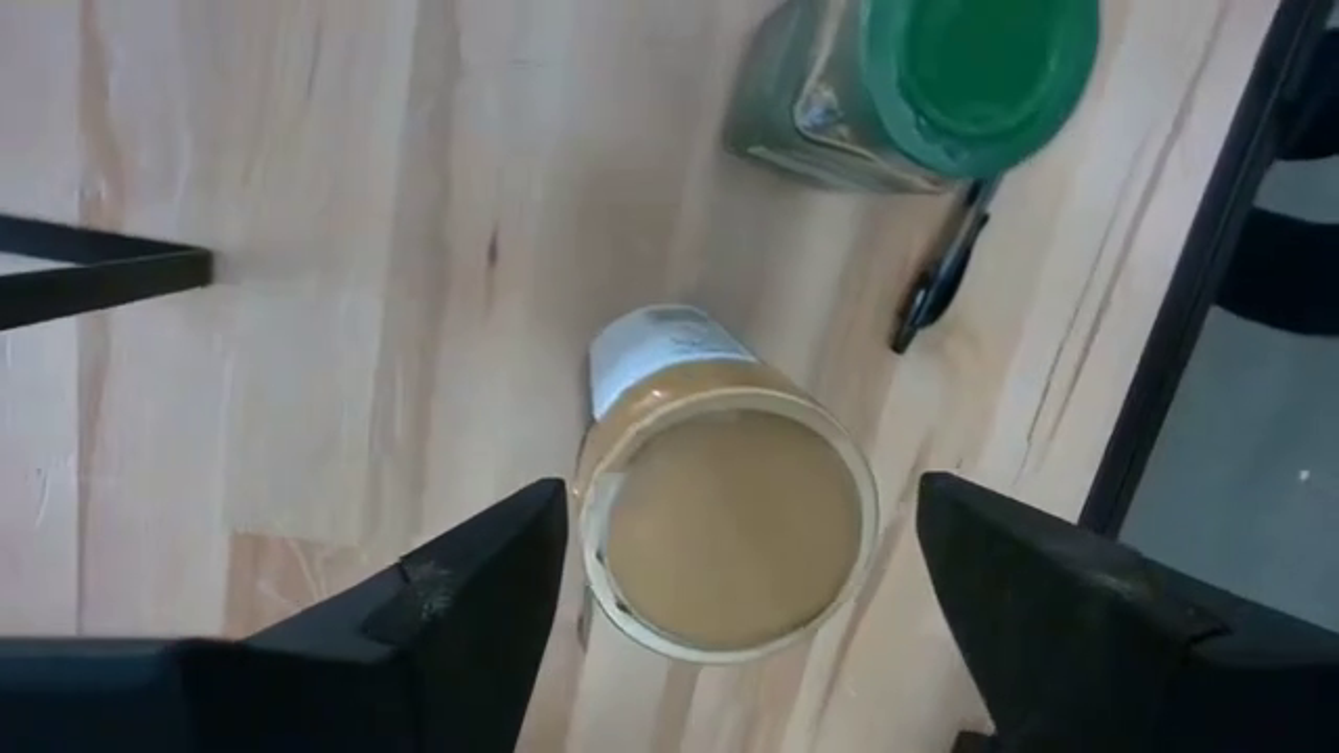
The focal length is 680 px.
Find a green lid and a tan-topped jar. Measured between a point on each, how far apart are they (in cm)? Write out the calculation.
Green lid: at (973, 63), depth ≈ 11.7 cm
Tan-topped jar: at (722, 484), depth ≈ 12.5 cm
Offset in the image plane ≈ 8.6 cm
Depth offset = 12.5 − 11.7 = 0.8 cm
Distance = √(offset in the image plane² + depth offset²) = √(8.6² + 0.8²) = 8.6 cm
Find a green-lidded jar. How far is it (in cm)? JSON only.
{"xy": [904, 95], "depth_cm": 11.7}
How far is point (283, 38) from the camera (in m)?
0.191
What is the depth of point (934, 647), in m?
0.290
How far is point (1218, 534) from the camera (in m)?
1.241
